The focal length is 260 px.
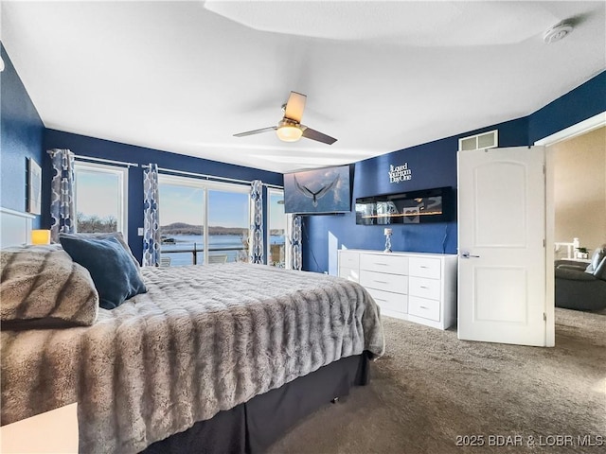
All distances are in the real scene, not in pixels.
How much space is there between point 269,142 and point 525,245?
3472mm

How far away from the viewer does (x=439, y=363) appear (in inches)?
94.1

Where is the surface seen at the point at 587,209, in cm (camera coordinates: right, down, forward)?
(605, -37, 558)

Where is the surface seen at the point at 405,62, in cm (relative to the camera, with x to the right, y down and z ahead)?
(82, -132, 211)

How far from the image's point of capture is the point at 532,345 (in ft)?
9.06

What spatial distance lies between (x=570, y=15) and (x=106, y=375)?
316cm

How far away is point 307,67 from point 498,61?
1.52 m

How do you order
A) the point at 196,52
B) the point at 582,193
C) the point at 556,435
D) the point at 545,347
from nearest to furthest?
the point at 556,435 → the point at 196,52 → the point at 545,347 → the point at 582,193

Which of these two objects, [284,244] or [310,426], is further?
[284,244]

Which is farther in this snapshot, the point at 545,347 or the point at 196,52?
the point at 545,347

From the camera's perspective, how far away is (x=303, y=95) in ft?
7.94

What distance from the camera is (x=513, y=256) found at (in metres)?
2.82

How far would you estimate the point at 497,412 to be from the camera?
1729 mm

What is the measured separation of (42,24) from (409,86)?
2798 mm

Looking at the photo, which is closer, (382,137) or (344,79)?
(344,79)

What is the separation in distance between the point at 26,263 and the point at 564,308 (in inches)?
245

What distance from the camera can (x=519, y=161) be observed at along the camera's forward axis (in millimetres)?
2814

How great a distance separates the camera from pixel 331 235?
577 cm

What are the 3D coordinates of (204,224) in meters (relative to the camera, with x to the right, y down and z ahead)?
(-1.92, -0.05, 5.09)

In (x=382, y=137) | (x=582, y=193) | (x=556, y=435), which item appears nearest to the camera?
(x=556, y=435)

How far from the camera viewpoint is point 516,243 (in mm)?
2814

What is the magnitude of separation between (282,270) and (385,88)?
202 cm

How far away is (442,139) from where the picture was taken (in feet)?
12.9
